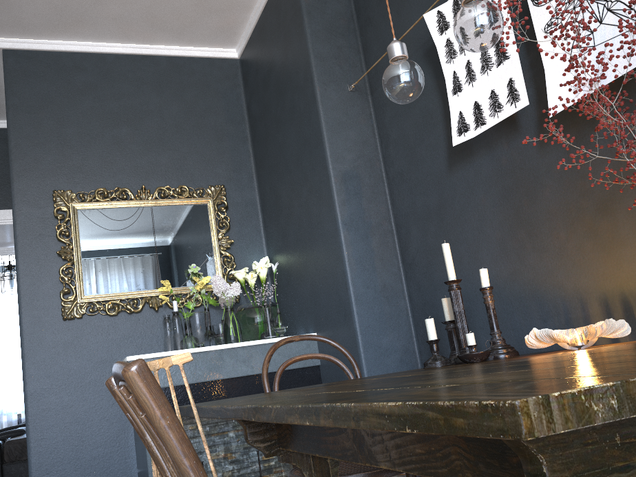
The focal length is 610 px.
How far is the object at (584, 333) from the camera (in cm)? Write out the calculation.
Edges: (525, 342), (631, 330)
Physical span ~ 27.9 cm
Apparent span = sqrt((631 - 525)**2 + (342 - 330)**2) = 107 px
Distance = focal length * physical span / apparent span = 610 * 27.9 / 107 = 159.1 cm
